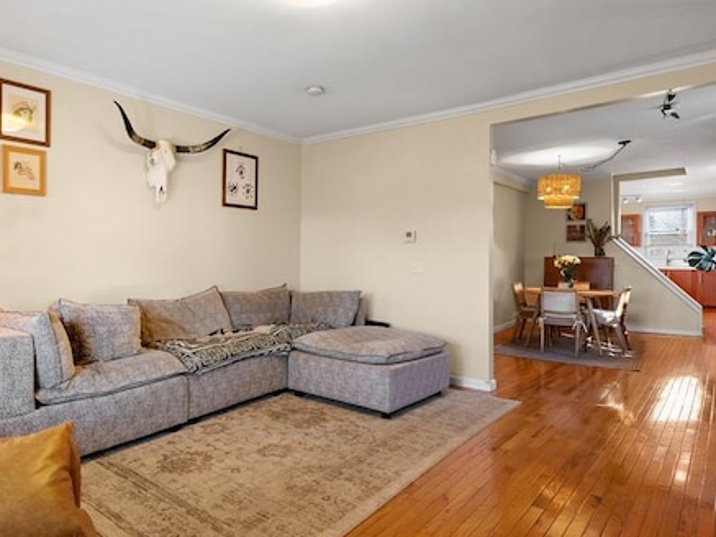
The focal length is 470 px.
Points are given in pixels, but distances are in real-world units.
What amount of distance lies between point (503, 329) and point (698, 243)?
6.43m

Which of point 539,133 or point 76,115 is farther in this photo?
point 539,133

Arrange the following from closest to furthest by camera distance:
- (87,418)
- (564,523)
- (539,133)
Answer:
(564,523) → (87,418) → (539,133)

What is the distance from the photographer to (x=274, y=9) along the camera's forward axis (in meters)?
2.59

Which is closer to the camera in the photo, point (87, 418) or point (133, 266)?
point (87, 418)

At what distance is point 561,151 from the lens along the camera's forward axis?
6329 millimetres

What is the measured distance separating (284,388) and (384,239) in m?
1.89

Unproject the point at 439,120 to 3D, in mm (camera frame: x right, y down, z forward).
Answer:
(796, -1485, 4661)

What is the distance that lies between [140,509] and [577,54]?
3885 millimetres

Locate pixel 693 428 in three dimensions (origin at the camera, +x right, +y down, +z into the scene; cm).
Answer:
(237, 112, 361)

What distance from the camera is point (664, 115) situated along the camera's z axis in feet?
14.9

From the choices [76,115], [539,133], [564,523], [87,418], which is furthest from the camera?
[539,133]

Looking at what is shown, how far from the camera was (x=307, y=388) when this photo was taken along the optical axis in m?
4.04

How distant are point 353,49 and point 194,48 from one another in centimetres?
110

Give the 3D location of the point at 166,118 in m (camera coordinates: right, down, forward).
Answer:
(-1.79, -1.40, 4.14)

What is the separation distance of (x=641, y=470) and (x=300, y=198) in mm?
4183

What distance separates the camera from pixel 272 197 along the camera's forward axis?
17.5 ft

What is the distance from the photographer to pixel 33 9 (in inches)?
98.4

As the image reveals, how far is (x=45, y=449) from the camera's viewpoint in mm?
1117

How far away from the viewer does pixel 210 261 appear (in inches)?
182

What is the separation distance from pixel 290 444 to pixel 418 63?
2.81 metres

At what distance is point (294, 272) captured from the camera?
5.66 metres

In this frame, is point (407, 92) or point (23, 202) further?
point (407, 92)
